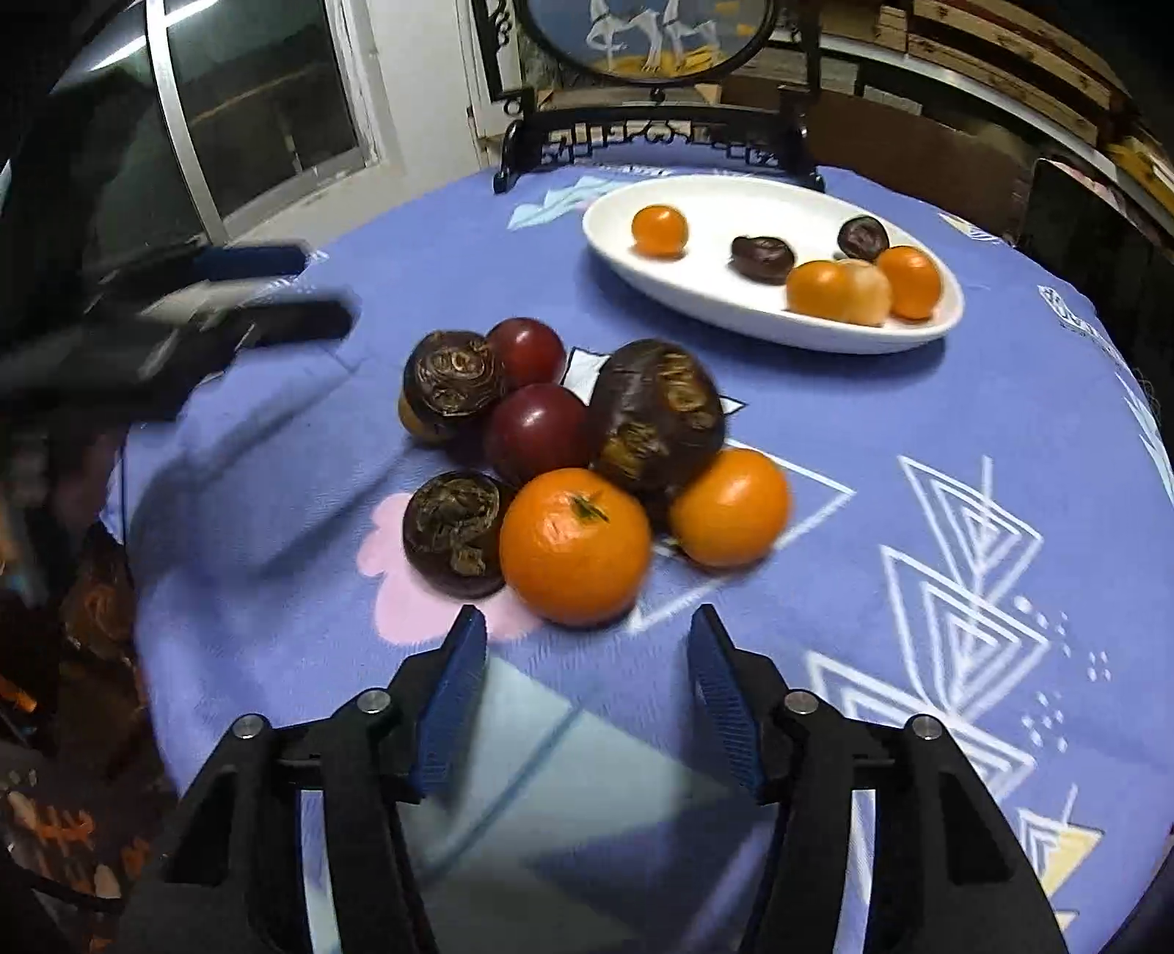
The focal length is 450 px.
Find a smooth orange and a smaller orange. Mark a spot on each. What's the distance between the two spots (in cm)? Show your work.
Smooth orange: at (577, 541), depth ≈ 11.5 cm
Smaller orange: at (731, 514), depth ≈ 12.6 cm
Gap in the image plane ≈ 4.5 cm
Depth gap = 12.6 - 11.5 = 1.1 cm
Total distance = √(gap in the image plane² + depth gap²) = √(4.5² + 1.1²) = 4.6 cm
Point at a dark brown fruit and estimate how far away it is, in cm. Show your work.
Position in the image: (454, 514)
Edge pixels: (448, 594), (462, 470)
Size in the image = √((462 - 448)² + (594 - 470)²) = 125 px
Real size ≈ 4.1 cm
Distance = focal length · real size / size in the image = 450 · 4.1 / 125 = 14.8 cm
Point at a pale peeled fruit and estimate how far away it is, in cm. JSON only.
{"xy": [870, 293], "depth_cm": 19.0}
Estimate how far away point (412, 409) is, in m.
0.16
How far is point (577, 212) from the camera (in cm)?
35.2
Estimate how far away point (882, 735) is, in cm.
6.6
